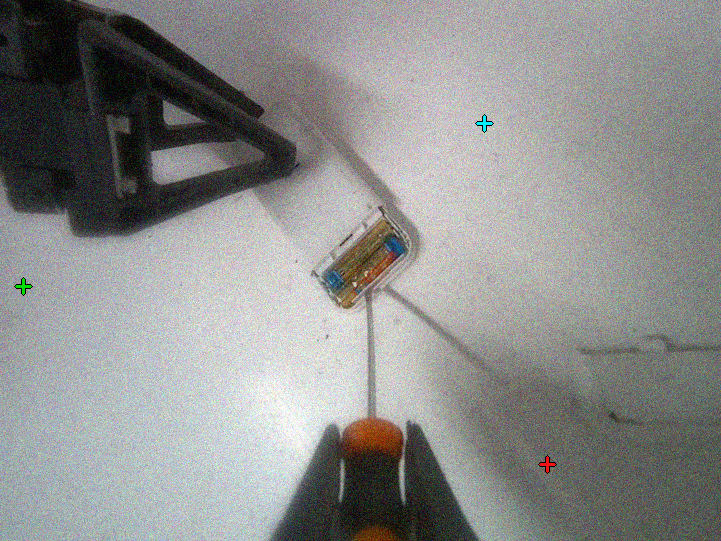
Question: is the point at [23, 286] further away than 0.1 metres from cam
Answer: Yes

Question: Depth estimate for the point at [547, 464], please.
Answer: 0.120 metres

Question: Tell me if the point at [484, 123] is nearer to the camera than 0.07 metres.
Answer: No

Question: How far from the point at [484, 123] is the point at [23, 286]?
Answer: 0.385 metres

